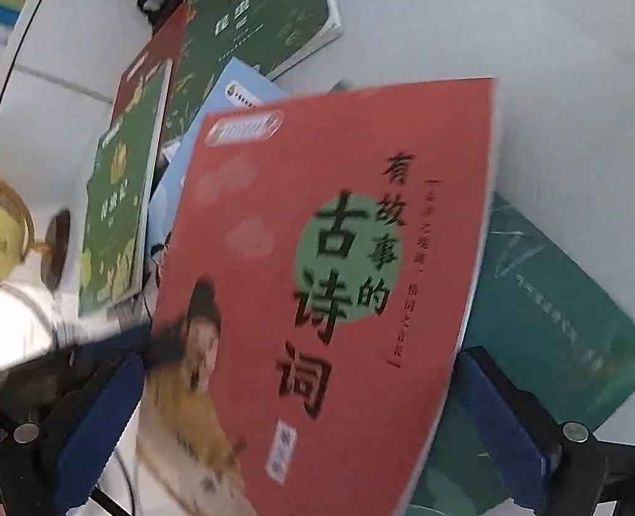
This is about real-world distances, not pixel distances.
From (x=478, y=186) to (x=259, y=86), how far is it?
0.485 feet

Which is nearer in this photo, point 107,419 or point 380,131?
point 107,419

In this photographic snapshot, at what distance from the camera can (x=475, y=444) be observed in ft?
0.343

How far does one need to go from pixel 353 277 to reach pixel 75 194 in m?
0.555

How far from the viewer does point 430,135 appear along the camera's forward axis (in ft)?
0.392

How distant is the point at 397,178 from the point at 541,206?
5.2 cm

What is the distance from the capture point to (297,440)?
0.427 ft

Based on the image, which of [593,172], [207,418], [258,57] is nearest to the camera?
[593,172]

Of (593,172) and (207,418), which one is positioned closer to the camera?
(593,172)

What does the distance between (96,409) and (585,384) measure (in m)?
0.134

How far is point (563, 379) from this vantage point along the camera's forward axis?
3.62 inches

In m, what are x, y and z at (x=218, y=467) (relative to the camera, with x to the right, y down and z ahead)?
(-0.044, 0.098, 0.154)

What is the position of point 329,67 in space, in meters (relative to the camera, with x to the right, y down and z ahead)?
(0.008, -0.102, 0.186)

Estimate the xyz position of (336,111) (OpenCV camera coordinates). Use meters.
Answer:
(0.008, -0.058, 0.144)

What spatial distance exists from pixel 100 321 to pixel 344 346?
31.4 centimetres

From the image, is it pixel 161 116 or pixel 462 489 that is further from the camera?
pixel 161 116

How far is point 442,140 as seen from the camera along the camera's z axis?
11.7cm

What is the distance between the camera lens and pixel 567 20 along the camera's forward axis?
107mm

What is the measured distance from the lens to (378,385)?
0.382 feet

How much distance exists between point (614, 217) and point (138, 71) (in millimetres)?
474

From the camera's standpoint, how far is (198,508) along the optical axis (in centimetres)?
16.2

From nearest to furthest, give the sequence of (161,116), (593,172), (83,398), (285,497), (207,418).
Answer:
(83,398) < (593,172) < (285,497) < (207,418) < (161,116)

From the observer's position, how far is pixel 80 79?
0.419 meters
